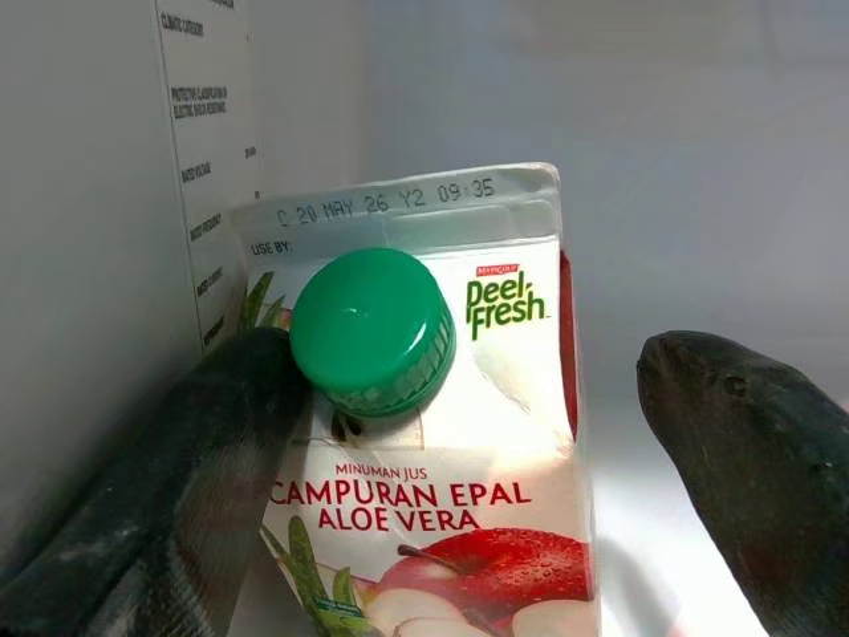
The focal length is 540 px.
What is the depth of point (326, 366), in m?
0.082
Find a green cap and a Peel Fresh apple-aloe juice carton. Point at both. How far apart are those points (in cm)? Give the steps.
Green cap: pixel (372, 332), depth ≈ 8.2 cm
Peel Fresh apple-aloe juice carton: pixel (438, 438), depth ≈ 8.7 cm
Difference across the image ≈ 2.0 cm
Depth difference = 8.7 - 8.2 = 0.5 cm
Distance = sqrt(difference across the image^2 + depth difference^2) = sqrt(2.0^2 + 0.5^2) = 2.1 cm
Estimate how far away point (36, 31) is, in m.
0.064
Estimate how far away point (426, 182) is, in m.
0.094
